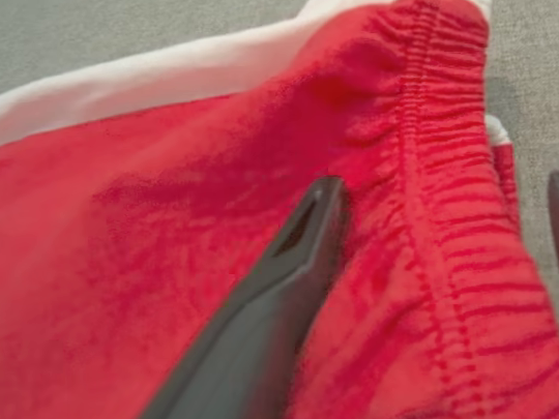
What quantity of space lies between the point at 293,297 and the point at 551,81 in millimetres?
106

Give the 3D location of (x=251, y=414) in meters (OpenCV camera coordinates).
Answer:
(-0.003, 0.027, 0.074)

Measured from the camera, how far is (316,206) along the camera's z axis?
10.2cm

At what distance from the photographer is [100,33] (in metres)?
0.268

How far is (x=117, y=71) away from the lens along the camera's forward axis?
0.177m

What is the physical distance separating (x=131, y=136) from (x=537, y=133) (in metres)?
0.124

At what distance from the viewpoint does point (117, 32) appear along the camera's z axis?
0.263m

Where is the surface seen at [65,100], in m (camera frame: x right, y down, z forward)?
(-0.067, -0.036, 0.186)

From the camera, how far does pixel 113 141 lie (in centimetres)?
17.9

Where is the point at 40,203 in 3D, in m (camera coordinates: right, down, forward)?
(-0.071, -0.003, 0.182)

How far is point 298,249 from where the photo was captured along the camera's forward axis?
9.2 cm

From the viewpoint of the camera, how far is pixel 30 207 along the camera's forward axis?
0.183 metres

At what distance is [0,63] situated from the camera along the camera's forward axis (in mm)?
289

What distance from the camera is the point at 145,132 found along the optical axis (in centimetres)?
17.4
